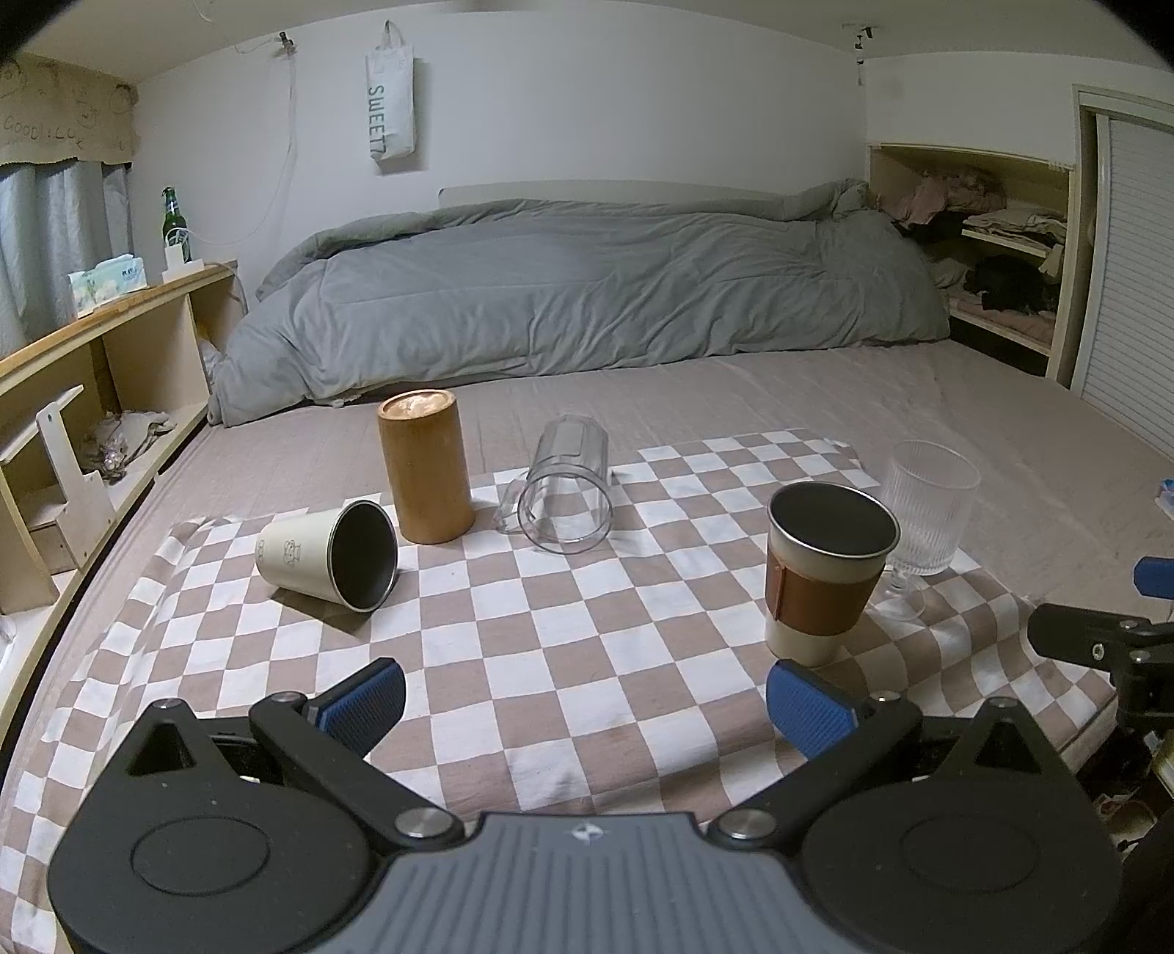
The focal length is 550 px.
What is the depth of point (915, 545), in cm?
33.2
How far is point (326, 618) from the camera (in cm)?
38.9
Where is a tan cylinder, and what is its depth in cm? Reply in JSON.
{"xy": [417, 422], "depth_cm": 41.3}
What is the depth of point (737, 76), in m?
1.151
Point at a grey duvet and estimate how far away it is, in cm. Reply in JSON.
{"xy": [527, 286], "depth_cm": 105.9}
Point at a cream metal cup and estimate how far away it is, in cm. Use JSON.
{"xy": [295, 544], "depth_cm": 36.8}
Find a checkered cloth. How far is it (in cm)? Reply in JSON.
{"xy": [596, 680], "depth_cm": 34.1}
